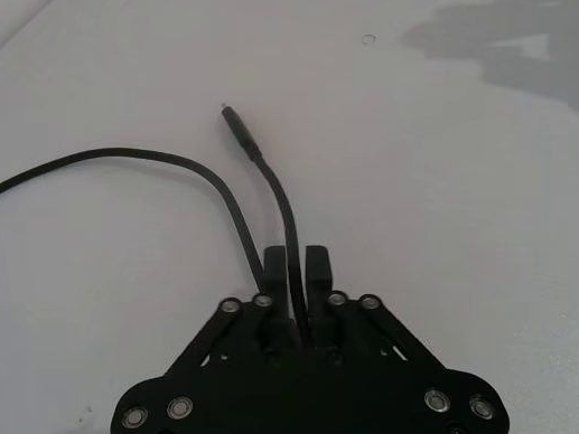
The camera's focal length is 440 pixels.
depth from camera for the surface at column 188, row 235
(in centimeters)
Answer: 23.3 centimeters
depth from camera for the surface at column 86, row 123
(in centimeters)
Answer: 28.7 centimeters
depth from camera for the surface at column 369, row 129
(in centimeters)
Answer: 24.5 centimeters
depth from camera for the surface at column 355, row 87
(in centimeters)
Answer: 26.4 centimeters
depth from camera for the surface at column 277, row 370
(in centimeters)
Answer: 11.2 centimeters
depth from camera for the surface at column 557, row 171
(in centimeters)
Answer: 21.7 centimeters
